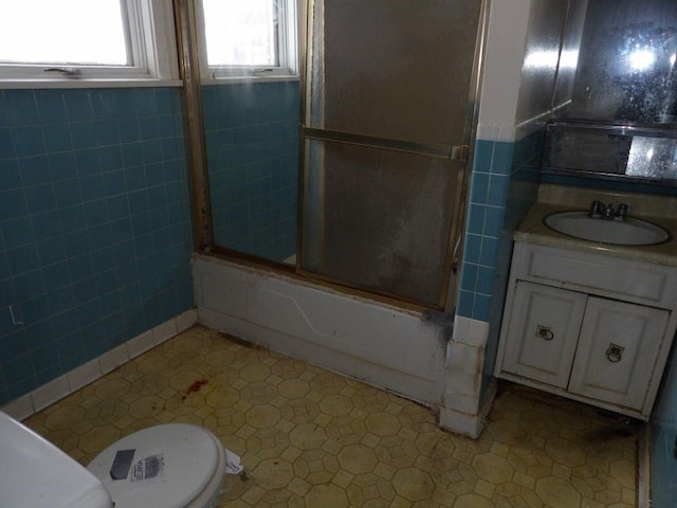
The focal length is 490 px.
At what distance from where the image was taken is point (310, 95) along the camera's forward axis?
6.07 ft

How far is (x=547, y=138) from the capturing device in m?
2.02

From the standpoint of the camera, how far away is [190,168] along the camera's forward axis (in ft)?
7.50

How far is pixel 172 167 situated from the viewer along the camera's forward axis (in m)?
2.20

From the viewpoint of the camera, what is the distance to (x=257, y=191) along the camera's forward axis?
8.54 ft

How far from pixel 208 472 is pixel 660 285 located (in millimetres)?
1526

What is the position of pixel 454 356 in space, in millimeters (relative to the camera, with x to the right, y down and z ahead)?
(410, 361, 1736)

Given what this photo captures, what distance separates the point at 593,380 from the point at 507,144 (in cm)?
96

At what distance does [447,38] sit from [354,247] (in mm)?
828

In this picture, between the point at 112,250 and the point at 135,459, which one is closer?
the point at 135,459

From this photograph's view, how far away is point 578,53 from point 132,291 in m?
2.11

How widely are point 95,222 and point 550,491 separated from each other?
1.90m

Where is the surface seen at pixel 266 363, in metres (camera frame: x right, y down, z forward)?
(-0.33, 0.50, 2.22)

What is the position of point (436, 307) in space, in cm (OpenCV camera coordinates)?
(37, 20, 185)

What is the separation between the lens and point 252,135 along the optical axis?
244 cm

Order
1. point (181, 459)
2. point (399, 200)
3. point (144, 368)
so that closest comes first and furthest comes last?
1. point (181, 459)
2. point (399, 200)
3. point (144, 368)

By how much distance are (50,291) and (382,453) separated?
1.36 m

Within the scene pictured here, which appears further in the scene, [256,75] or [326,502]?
[256,75]

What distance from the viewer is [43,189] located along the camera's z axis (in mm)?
1738

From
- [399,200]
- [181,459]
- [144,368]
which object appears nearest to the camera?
[181,459]

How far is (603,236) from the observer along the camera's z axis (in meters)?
1.93

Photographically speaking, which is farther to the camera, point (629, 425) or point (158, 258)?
point (158, 258)

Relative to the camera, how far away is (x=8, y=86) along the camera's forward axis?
5.18 ft
